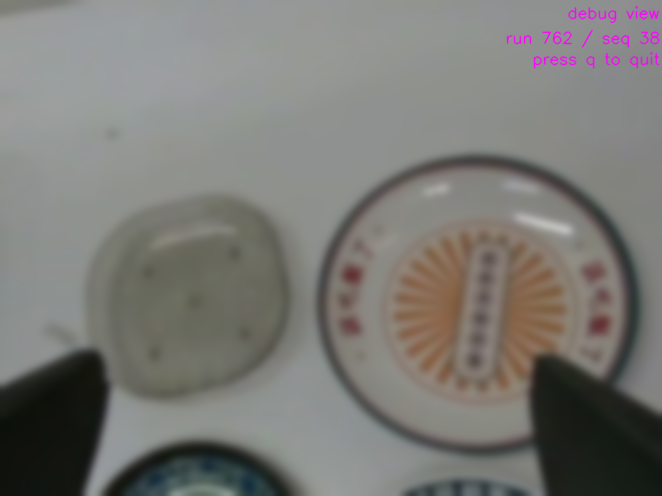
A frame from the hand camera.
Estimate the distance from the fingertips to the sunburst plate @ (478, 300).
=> Around 35.0cm, I'd say.
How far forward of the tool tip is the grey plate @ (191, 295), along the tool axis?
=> Around 24.5cm forward.
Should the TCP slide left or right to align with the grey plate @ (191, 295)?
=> Looks like left.
